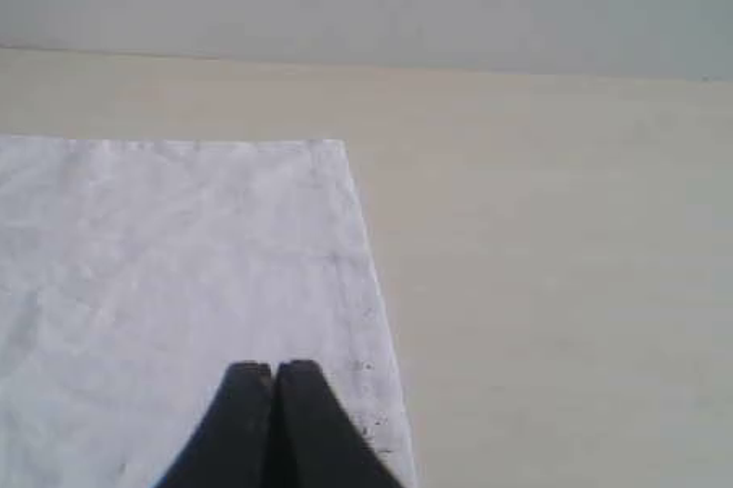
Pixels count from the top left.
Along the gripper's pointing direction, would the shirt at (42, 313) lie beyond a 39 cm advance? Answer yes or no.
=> no
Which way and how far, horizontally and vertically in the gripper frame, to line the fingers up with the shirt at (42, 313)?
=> The in-plane displacement from the gripper axis to the shirt at (42, 313) amounts to 11.1 cm to the left and 11.9 cm down.
